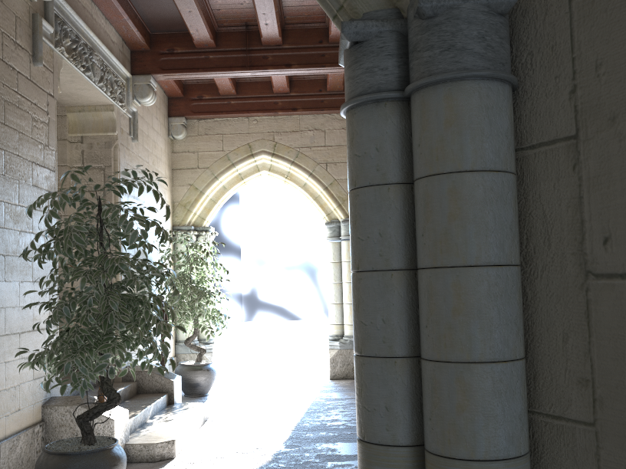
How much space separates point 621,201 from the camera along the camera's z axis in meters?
1.53

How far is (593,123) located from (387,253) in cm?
59

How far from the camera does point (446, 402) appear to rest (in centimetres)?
166

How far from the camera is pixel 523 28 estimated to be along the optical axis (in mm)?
1796

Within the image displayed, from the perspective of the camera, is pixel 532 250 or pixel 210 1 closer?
pixel 532 250

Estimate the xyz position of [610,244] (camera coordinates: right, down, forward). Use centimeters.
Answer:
(67, 2, 155)

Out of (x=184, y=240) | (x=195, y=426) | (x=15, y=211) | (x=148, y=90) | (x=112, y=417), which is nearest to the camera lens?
(x=15, y=211)

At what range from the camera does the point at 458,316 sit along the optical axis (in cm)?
165

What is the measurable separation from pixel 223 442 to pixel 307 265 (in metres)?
4.99

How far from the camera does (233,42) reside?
19.8 feet

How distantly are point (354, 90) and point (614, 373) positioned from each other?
3.23 ft

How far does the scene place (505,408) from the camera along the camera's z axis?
5.35 feet

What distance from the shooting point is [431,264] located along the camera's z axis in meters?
1.70

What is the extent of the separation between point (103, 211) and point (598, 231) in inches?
87.4

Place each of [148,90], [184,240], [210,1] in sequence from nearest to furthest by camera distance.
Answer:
[210,1] → [148,90] → [184,240]

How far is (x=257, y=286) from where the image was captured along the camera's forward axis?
9.34 meters

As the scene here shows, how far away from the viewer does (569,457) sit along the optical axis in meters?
1.64

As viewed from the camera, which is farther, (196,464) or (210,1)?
(210,1)

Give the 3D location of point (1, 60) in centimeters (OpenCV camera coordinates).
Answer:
(-161, -90, 350)

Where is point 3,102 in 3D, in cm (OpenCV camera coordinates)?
(-161, -69, 351)

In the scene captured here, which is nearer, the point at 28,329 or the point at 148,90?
the point at 28,329

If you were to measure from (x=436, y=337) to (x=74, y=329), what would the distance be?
2063 millimetres

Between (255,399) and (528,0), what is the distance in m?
5.01
